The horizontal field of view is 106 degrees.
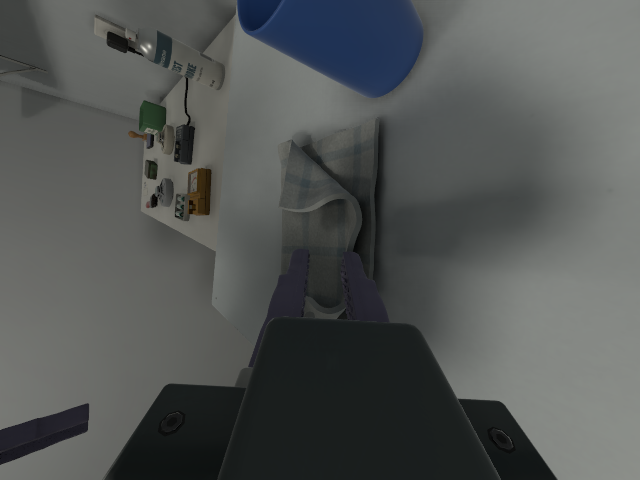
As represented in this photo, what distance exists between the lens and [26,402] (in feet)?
3.916

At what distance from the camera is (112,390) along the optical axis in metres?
1.425

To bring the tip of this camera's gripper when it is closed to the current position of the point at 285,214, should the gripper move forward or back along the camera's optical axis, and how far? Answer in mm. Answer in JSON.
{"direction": "forward", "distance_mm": 75}

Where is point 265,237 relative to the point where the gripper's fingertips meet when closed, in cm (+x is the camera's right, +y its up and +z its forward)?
(-7.2, 1.8, 13.5)

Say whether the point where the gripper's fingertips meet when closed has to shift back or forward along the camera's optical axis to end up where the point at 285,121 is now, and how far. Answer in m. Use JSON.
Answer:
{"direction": "forward", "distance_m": 0.109}

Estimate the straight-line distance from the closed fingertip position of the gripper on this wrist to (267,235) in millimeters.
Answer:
150

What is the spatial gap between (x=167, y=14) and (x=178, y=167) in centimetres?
37.9

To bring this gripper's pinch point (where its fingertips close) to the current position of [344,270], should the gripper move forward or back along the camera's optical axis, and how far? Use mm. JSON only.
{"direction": "back", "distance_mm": 18}

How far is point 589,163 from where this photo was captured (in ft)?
0.351

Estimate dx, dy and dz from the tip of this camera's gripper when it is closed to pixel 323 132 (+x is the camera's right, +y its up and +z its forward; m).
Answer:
(0.000, 0.117, 0.063)

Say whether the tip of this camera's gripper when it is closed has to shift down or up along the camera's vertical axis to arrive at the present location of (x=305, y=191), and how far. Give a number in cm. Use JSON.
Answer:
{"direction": "up", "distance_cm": 5.5}

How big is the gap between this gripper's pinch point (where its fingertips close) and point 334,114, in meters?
0.140

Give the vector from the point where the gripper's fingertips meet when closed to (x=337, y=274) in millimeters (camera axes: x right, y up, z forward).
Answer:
(11, -14, 34)

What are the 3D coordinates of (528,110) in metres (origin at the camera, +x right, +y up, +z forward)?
(0.105, 0.065, 0.122)

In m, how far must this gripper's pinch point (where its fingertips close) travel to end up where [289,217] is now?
0.088

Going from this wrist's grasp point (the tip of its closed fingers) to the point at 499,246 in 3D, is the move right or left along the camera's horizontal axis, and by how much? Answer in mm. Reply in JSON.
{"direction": "right", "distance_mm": 93}

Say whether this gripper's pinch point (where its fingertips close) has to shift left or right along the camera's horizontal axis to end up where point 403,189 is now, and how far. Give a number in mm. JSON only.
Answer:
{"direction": "right", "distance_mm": 55}

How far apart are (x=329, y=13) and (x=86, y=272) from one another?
170.0cm

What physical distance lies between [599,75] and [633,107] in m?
0.020

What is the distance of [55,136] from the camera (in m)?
1.116
